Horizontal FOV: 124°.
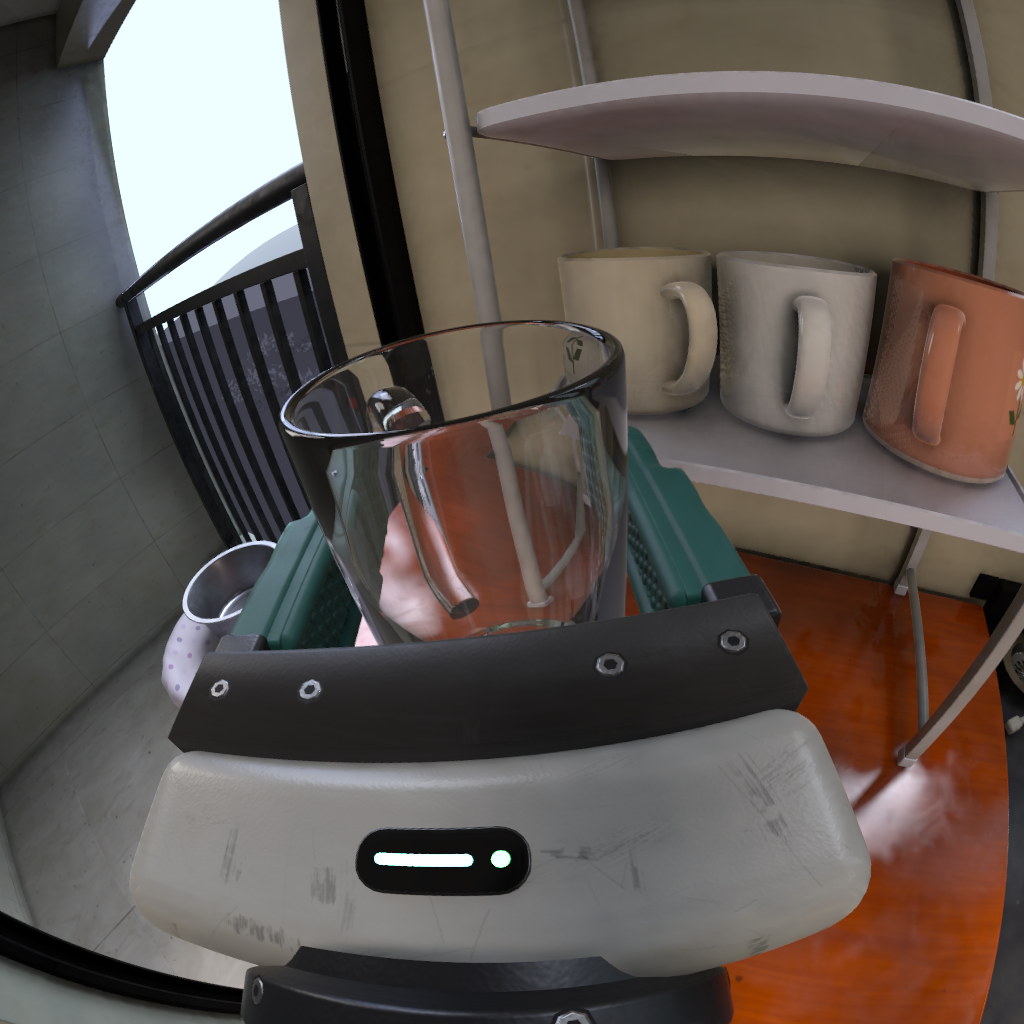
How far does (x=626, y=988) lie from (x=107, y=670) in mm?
2201

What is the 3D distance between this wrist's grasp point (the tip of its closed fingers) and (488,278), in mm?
113

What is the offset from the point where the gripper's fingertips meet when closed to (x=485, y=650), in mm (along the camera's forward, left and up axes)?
(-88, -5, -29)

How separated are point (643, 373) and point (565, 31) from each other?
1.033 ft

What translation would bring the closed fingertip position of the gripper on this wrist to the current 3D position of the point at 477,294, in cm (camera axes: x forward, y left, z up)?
(5.6, 0.8, 9.4)

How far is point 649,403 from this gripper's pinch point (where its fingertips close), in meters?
0.137

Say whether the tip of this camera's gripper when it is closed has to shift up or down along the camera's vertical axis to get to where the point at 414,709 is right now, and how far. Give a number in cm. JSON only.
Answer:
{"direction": "down", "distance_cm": 3.5}

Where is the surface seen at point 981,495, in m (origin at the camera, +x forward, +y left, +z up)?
(0.151, -0.231, 0.008)

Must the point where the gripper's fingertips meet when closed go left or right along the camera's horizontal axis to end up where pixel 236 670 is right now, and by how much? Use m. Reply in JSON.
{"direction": "left", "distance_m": 0.037}

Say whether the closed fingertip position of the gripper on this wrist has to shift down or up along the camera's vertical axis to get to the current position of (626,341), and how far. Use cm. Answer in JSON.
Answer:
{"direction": "up", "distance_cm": 8.0}

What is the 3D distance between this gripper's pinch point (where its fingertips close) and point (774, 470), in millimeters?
136

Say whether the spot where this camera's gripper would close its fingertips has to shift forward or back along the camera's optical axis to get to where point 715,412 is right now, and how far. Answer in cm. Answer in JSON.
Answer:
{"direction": "forward", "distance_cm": 9.8}

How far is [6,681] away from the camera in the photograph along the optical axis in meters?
0.946

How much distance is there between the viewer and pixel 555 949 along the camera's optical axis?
0.031 m

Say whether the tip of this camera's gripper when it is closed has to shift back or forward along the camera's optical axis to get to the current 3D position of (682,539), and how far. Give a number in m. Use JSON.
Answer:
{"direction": "back", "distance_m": 0.060}

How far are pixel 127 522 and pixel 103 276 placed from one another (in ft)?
3.063

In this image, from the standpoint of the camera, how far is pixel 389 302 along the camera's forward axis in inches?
19.03

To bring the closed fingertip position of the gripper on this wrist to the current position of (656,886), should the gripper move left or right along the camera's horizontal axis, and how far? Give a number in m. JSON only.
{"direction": "right", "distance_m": 0.022}

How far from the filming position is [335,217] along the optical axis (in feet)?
1.516

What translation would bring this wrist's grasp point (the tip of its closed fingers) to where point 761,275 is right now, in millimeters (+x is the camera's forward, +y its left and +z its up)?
(28, -125, 101)
